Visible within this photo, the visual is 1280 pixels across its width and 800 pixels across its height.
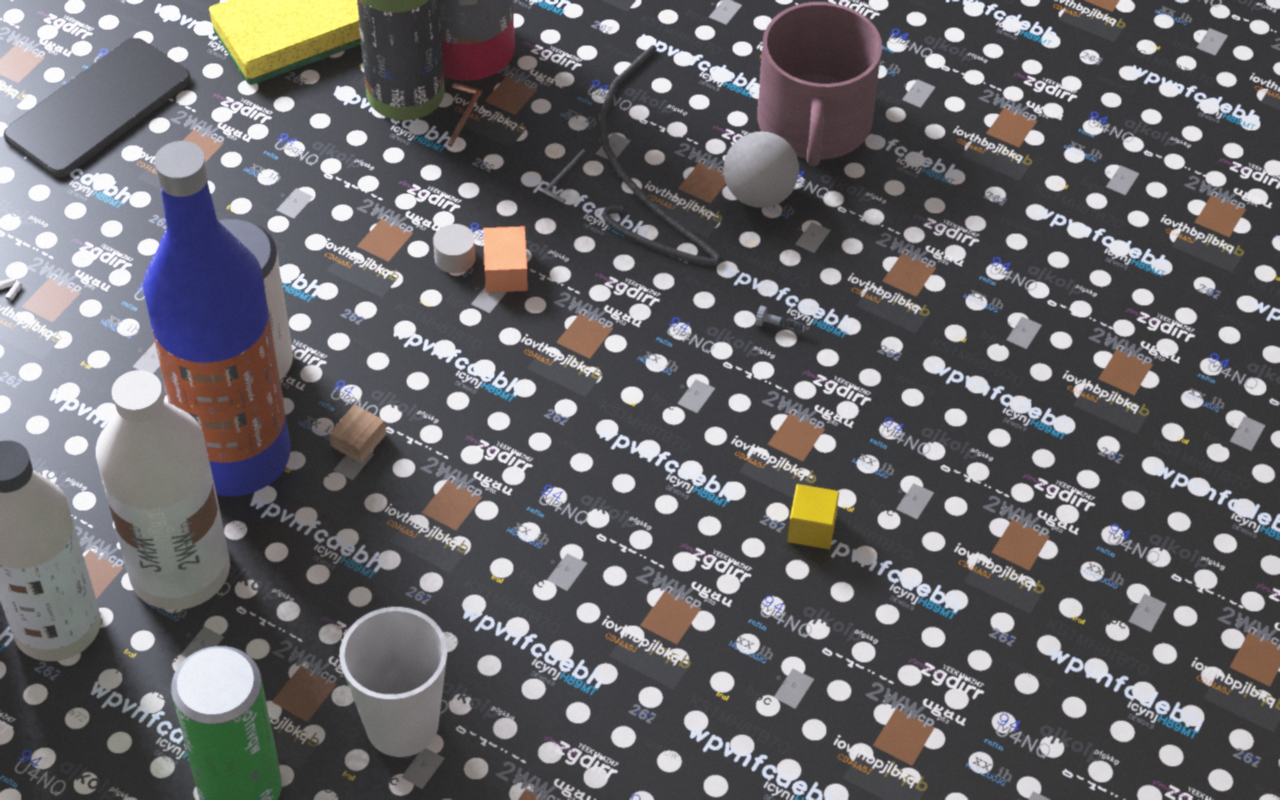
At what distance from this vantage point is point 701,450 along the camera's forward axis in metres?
1.756

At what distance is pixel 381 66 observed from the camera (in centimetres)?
190.0

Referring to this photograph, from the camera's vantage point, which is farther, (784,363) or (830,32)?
(830,32)

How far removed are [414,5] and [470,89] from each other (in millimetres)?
123

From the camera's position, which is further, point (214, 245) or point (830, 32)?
point (830, 32)

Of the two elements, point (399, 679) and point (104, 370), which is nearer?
point (399, 679)

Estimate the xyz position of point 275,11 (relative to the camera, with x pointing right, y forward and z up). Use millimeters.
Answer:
(-288, 1976, 307)

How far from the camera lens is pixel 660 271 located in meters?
1.854

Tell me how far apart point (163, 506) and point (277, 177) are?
40.6 cm

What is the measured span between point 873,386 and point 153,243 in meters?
0.545

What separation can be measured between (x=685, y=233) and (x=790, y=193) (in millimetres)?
85

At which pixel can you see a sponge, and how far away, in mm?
(283, 33), 1962 mm

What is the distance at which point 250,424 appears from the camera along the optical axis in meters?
1.671

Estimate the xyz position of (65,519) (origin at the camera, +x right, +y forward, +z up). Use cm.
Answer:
(-35.7, 155.6, -7.4)

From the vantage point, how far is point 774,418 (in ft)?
5.820

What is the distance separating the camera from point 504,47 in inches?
77.29

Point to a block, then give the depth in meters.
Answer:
(357,433), 1.740 meters

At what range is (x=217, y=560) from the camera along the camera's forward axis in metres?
1.659

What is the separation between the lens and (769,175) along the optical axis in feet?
6.075
